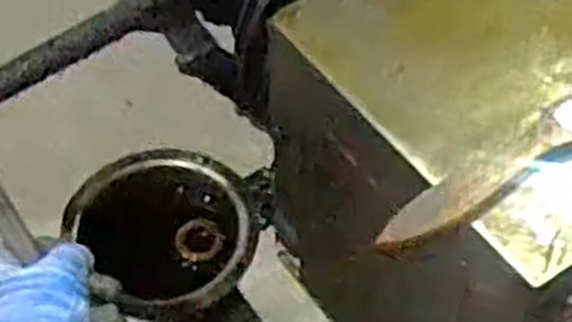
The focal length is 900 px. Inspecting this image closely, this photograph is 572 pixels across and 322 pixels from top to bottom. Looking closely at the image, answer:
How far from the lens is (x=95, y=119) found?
6.037ft

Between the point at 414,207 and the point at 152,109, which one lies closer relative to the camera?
the point at 414,207

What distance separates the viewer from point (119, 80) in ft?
6.03

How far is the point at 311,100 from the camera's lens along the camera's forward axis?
1.392 feet

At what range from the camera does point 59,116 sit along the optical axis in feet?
5.79

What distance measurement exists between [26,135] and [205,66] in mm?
1243

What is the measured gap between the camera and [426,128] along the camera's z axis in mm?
386

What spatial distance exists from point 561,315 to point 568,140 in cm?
6.8

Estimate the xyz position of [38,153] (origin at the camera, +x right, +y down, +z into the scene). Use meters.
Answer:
(-0.482, -0.016, 1.756)

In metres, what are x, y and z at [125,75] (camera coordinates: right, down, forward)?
(-0.329, -0.175, 1.842)

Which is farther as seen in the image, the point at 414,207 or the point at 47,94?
the point at 47,94

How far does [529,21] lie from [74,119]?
4.910 ft

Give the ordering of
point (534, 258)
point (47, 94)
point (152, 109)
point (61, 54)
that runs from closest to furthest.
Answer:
point (534, 258), point (61, 54), point (47, 94), point (152, 109)

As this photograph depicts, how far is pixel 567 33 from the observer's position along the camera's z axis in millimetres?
397

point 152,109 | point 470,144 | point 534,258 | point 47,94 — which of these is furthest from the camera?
point 152,109

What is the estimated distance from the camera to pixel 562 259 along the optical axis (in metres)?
0.33

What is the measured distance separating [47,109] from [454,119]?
4.742ft

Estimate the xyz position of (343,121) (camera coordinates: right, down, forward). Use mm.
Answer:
(26, -18, 402)

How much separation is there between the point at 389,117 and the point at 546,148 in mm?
69

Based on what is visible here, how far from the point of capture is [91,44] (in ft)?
1.74

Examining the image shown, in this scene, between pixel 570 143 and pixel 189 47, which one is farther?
pixel 189 47

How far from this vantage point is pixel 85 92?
5.897ft

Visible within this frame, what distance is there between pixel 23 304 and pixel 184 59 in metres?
0.17
